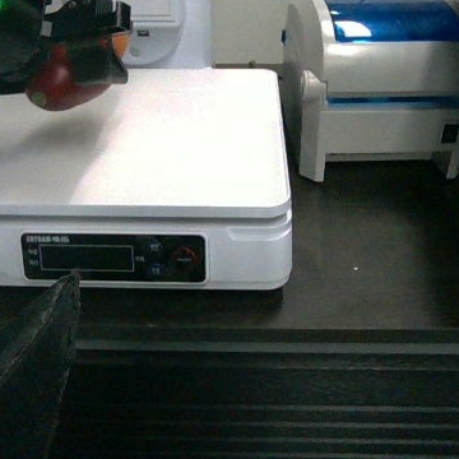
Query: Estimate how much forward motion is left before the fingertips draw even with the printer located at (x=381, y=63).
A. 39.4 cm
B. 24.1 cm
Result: A
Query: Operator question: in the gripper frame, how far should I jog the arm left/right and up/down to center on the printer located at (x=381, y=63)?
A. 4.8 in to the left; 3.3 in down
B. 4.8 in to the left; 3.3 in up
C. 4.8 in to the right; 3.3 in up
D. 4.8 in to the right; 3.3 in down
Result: D
